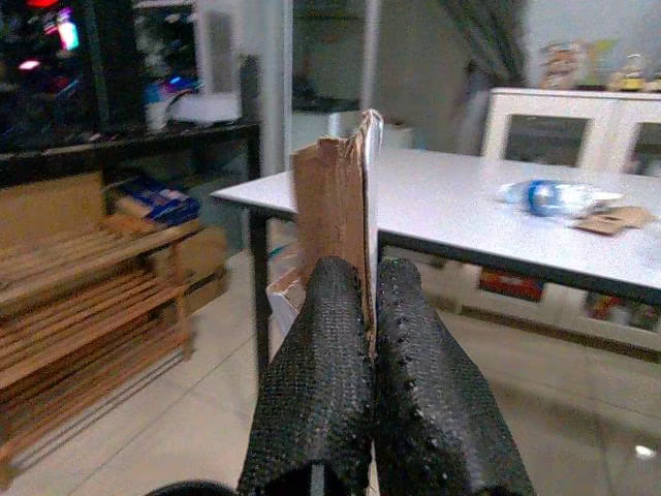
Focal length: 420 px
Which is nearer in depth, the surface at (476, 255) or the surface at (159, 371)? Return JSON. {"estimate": "surface at (476, 255)"}
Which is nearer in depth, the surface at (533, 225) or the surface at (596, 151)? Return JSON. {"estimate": "surface at (533, 225)"}
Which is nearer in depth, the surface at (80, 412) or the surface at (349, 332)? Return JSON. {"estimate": "surface at (349, 332)"}
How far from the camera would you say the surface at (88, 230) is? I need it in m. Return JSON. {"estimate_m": 1.161}
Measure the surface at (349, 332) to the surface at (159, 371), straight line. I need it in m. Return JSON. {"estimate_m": 1.360}
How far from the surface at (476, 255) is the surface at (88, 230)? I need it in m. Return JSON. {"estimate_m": 1.074}
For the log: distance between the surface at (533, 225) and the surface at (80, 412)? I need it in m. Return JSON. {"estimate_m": 1.178}
